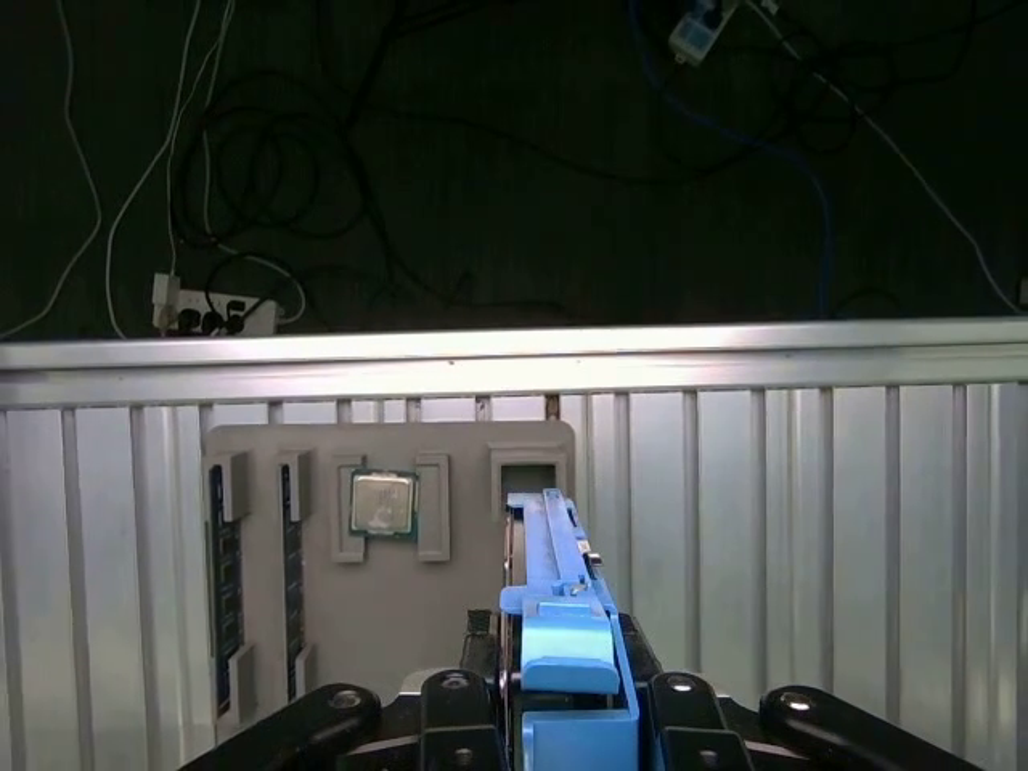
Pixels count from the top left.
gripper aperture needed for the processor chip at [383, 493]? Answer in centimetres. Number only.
3.4
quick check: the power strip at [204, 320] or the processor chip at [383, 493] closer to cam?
processor chip
